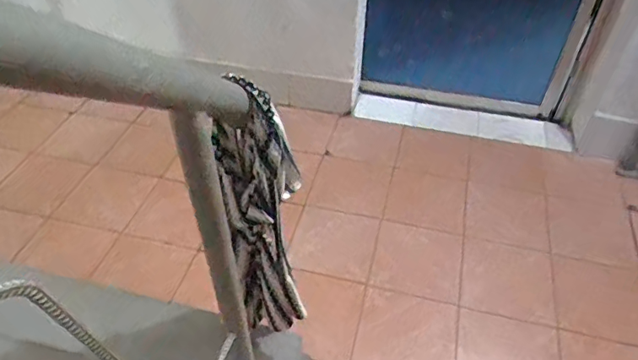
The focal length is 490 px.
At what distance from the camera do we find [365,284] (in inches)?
61.59

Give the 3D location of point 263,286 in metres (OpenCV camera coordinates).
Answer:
(-0.123, 0.237, 1.097)

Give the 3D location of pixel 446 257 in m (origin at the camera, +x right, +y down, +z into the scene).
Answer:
(0.400, 0.243, 1.555)

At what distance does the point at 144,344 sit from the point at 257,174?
67.3cm

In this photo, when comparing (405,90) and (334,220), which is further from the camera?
(405,90)

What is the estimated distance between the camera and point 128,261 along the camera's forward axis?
5.663 feet

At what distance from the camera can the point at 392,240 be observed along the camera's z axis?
1.656 m

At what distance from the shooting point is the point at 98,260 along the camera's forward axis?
69.34 inches

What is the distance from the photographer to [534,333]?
145.4cm

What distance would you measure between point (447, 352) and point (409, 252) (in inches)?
12.93

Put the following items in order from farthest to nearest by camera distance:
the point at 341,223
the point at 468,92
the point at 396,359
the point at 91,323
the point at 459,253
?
the point at 468,92, the point at 341,223, the point at 459,253, the point at 396,359, the point at 91,323

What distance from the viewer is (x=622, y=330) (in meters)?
1.431

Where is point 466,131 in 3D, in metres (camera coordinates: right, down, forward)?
(0.677, -0.223, 2.273)

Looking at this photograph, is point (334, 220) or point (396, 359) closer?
point (396, 359)

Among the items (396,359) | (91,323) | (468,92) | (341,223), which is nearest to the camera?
(91,323)

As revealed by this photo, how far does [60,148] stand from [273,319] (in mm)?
1139

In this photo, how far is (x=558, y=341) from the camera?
144.3 centimetres

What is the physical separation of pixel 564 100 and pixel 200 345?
1.518 metres

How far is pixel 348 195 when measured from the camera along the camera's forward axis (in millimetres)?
1800

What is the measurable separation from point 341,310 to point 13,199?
1.292m

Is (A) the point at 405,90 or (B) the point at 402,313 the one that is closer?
(B) the point at 402,313

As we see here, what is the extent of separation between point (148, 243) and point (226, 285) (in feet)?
2.995

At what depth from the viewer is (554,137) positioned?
2161 millimetres
